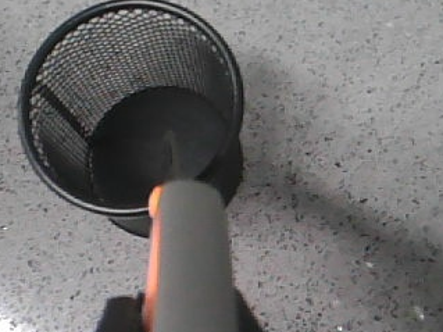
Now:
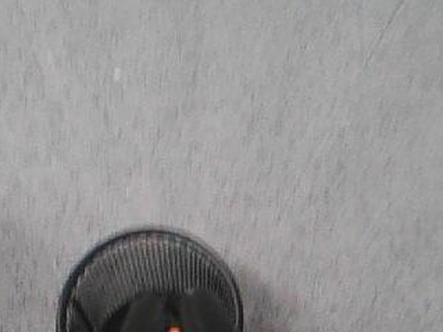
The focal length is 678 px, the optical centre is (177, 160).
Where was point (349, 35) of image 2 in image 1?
out of view
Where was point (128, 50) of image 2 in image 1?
out of view
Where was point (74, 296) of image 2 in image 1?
[45, 82]
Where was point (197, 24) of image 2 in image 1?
out of view
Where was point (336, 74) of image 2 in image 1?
out of view
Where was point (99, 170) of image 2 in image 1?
out of view
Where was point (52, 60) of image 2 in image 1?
out of view
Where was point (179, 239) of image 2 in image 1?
[168, 3]
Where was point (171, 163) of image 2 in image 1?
out of view
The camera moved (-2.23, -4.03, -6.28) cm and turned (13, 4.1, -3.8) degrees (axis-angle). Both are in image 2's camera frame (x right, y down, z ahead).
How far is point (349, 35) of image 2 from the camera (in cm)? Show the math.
In image 1: out of view, so can't triangulate
Depth by eye ≈ 51.1 cm
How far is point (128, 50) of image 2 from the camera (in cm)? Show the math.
In image 1: out of view, so can't triangulate
Depth by eye ≈ 51.3 cm
